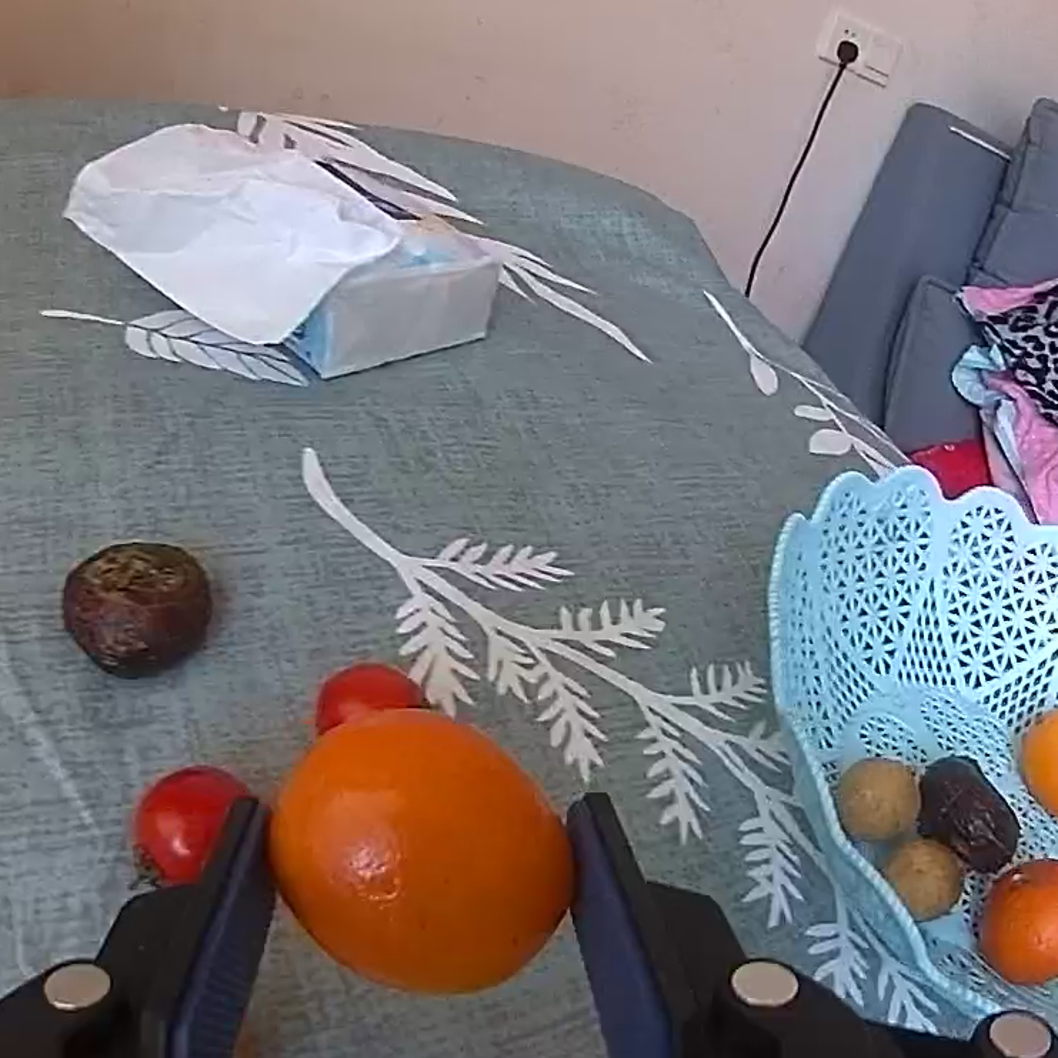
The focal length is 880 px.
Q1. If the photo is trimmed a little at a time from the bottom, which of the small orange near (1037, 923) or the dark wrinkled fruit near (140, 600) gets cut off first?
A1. the small orange

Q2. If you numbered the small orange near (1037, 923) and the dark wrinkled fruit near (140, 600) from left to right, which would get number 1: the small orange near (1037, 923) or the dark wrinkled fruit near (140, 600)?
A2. the dark wrinkled fruit

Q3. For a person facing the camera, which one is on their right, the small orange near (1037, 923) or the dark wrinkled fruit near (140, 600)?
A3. the dark wrinkled fruit

